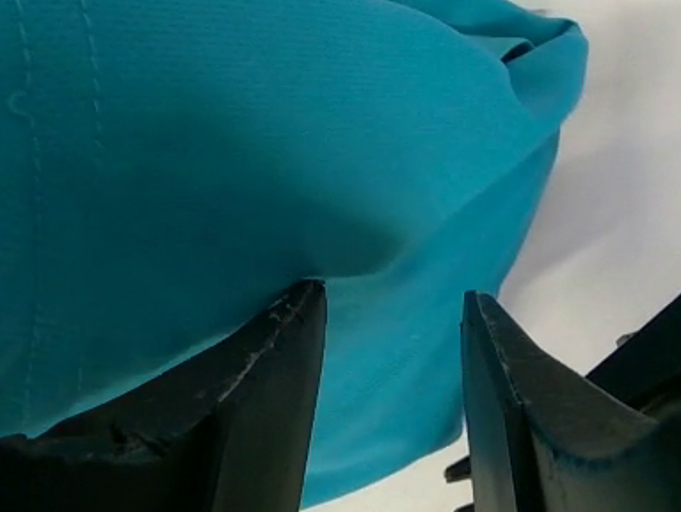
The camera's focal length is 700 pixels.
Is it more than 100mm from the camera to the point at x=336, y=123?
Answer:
Yes
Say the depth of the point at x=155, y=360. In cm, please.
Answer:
13.2cm
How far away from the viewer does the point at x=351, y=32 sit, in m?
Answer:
0.132m
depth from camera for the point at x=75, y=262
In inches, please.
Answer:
4.5in
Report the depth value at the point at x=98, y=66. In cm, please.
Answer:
10.4cm
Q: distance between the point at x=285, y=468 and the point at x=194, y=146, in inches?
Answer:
2.2in
